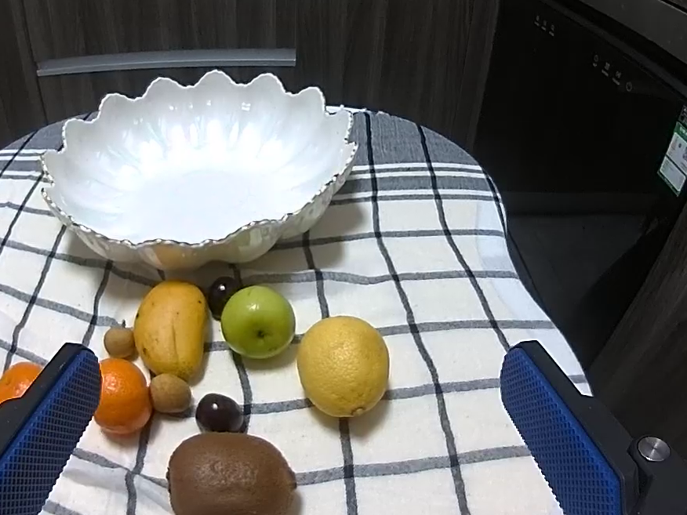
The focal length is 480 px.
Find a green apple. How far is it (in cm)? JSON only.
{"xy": [256, 320], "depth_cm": 29.4}
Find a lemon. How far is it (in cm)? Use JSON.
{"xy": [343, 356], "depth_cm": 25.6}
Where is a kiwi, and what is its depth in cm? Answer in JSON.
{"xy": [230, 483], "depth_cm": 19.5}
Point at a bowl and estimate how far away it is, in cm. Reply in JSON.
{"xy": [216, 168], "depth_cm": 49.1}
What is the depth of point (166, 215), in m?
0.43
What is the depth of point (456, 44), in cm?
92.2
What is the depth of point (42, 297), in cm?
34.6
